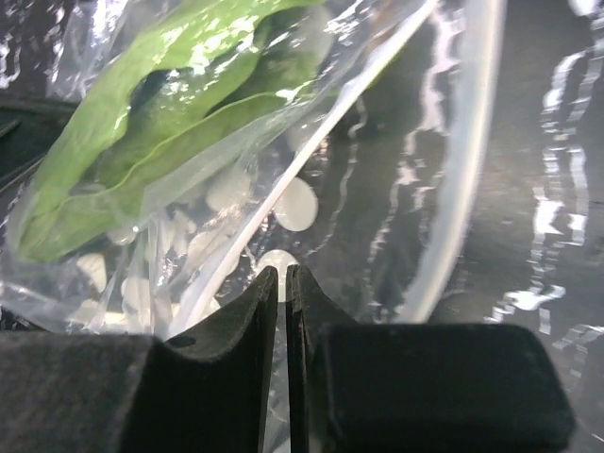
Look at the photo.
Seen from the camera, the spot at pixel (515, 193) lies at a depth of 6.7 inches.
The camera's distance to the spot at pixel (538, 262) comes out to 6.7 inches.
Checking the spot at pixel (175, 56) against the spot at pixel (436, 241), the farther from the camera turns out to be the spot at pixel (436, 241).
The distance from the camera to the spot at pixel (377, 73) is 7.4 inches.
The camera is separated from the spot at pixel (194, 75) by 6.1 inches.
Measured from the camera, the spot at pixel (202, 87) is 6.2 inches away.
